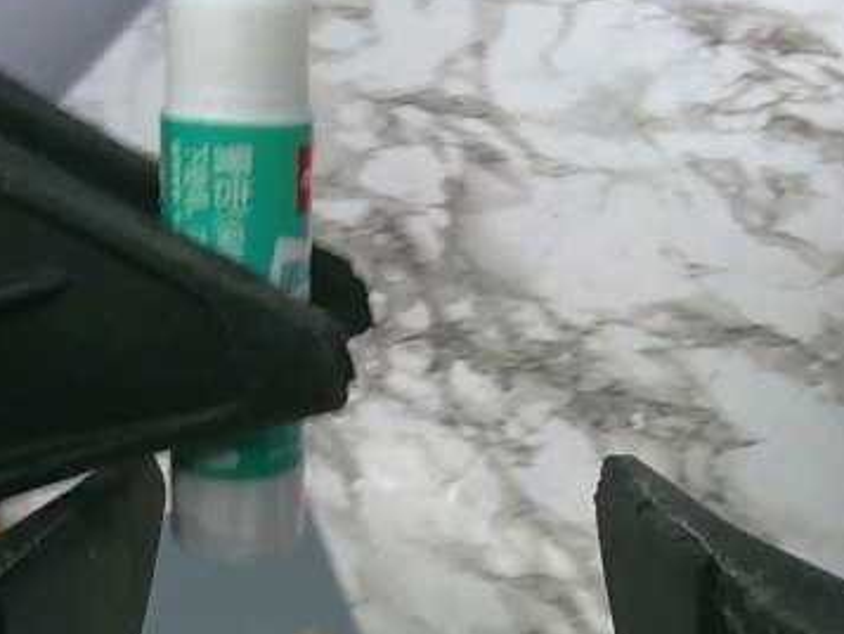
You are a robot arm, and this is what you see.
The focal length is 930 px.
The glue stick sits 6 cm from the gripper's fingertips.
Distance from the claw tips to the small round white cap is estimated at 7 cm.
